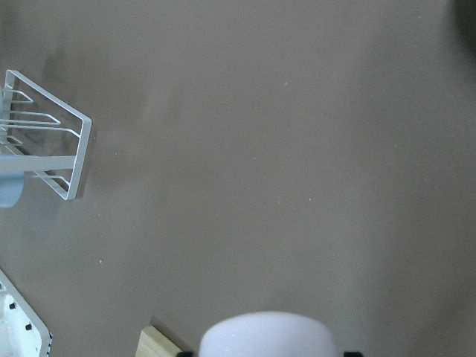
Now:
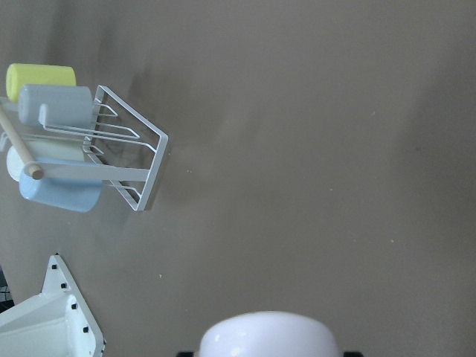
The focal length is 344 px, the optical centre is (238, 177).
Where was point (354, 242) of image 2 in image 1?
[278, 204]
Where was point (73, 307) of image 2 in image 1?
[11, 307]
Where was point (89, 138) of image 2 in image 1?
[4, 128]
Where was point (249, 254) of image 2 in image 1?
[186, 228]
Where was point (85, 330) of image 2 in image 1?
[27, 328]
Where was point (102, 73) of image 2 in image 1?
[9, 56]
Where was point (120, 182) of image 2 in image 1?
[46, 172]
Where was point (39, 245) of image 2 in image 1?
out of view
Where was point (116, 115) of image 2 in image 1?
[32, 101]
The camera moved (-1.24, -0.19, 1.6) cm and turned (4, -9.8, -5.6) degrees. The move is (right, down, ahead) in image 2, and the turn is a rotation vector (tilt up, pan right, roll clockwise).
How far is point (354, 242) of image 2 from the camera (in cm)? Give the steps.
In image 1: (278, 204)
Lens distortion: small
Corrected for the turn = (278, 204) rotated by (-4, 9.8, 5.6) degrees = (336, 237)
Disparity in x = 336 − 354 = -18 px
Pixels from centre = 336 − 238 = 98 px
Depth = (focal length × move right − pixels from centre × move ahead) / disparity = (344 × (-1.24) − 98 × 1.6) / (-18) = (-426.56 − 156.8) / (-18) = -583.36 / (-18) = 32.4 cm
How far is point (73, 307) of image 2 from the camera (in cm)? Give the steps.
In image 1: (11, 307)
Lens distortion: small
Corrected for the turn = (11, 307) rotated by (-4, 9.8, 5.6) degrees = (72, 303)
Disparity in y = 303 − 307 = -4 px, too small to triangulate
Depth by eye ≈ 67.7 cm
